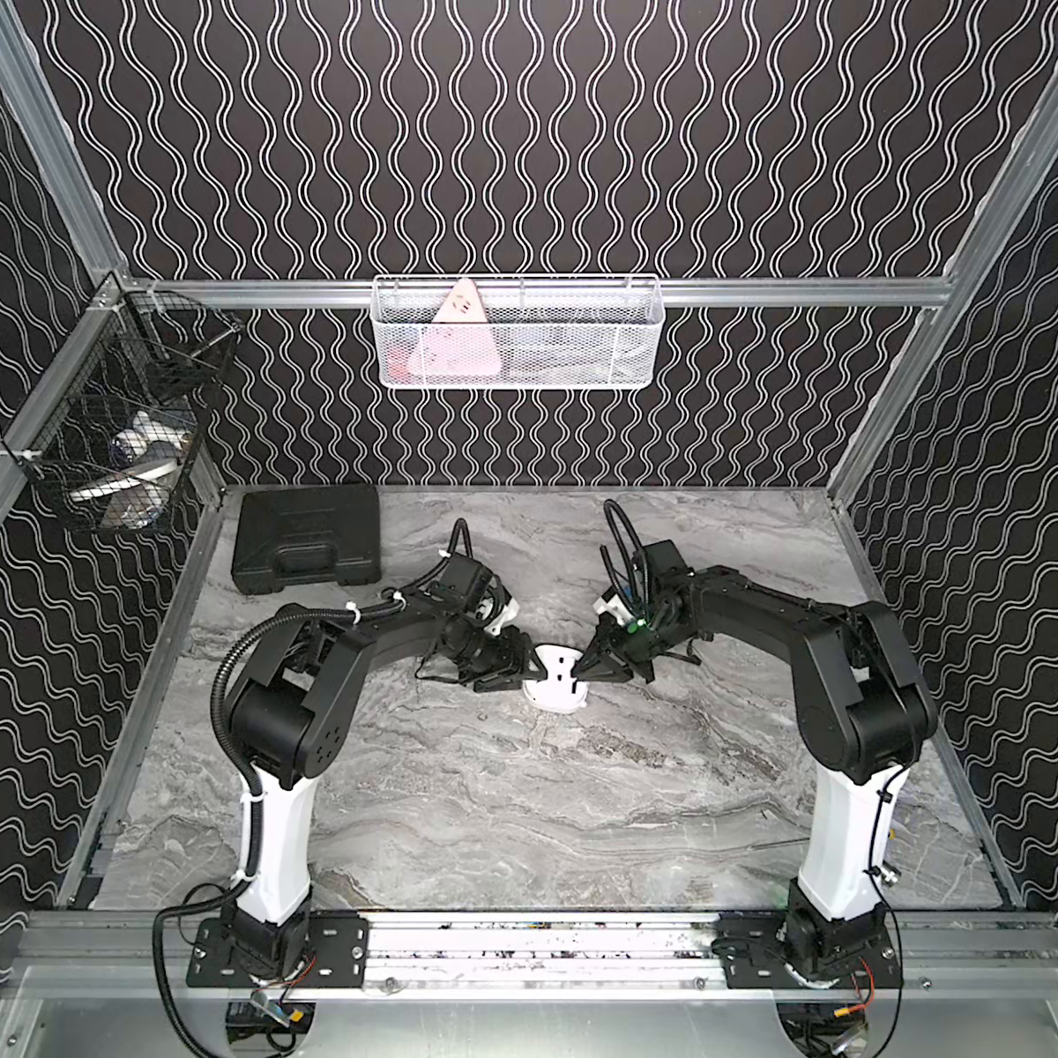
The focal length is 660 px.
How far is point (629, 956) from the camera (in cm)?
77.2
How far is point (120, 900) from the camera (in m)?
0.804
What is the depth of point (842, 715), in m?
0.536
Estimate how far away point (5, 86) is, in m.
0.743
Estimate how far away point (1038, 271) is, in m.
0.825
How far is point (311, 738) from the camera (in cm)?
53.3
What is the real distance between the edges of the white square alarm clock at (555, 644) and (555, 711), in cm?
9.7
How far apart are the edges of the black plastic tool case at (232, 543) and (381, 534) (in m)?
0.239
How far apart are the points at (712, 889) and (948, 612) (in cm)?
54.7
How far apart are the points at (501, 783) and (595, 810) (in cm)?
12.9
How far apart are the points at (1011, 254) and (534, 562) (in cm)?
78.2
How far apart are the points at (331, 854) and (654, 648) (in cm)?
48.9
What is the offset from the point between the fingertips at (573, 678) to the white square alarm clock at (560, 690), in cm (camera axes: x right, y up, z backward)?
-2.0, -1.6, 1.0
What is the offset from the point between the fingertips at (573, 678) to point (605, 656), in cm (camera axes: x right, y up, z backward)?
3.1, 4.5, 8.7
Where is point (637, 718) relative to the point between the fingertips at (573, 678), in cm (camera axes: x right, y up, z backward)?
9.1, -5.7, 0.5
